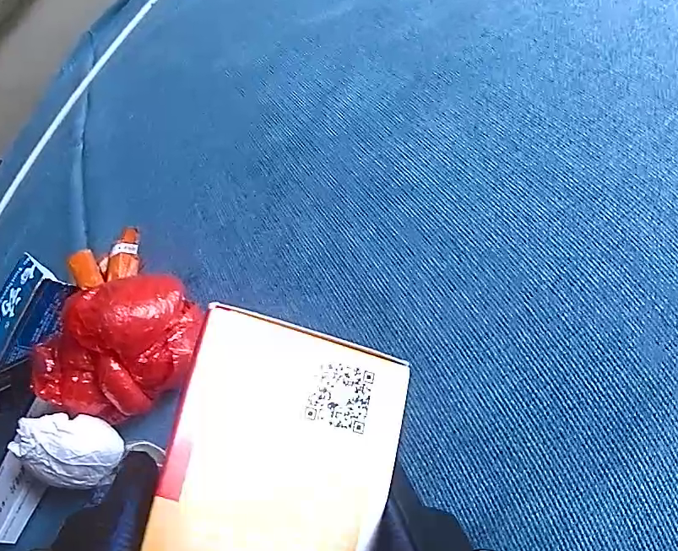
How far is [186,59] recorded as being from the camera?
387mm

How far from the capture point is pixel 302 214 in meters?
0.23

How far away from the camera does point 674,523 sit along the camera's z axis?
105 mm

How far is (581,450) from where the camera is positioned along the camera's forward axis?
12.9cm

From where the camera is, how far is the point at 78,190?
38.8 cm

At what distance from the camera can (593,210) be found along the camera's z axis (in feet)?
0.52

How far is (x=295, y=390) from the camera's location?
9.9cm

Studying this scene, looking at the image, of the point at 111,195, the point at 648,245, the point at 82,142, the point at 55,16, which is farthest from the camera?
the point at 55,16

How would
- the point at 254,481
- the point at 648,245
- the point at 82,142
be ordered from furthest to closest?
the point at 82,142 > the point at 648,245 > the point at 254,481

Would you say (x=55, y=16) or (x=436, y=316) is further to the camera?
(x=55, y=16)

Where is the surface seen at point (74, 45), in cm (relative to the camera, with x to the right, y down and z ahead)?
(-35.5, -33.7, 61.0)

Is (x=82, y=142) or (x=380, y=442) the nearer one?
(x=380, y=442)

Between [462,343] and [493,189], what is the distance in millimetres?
59

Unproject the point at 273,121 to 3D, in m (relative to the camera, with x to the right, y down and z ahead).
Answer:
(-0.034, -0.086, 0.276)

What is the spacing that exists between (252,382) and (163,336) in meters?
0.11

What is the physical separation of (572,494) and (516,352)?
47 mm

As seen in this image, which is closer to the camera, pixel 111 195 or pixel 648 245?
pixel 648 245

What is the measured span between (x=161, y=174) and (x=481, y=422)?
256mm

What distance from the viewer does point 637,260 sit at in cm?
14.4

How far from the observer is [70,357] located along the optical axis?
0.20m

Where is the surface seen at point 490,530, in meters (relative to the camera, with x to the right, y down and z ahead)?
(0.045, 0.070, 0.130)

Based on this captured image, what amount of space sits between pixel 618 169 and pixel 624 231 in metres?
0.03

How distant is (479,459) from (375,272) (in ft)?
0.26
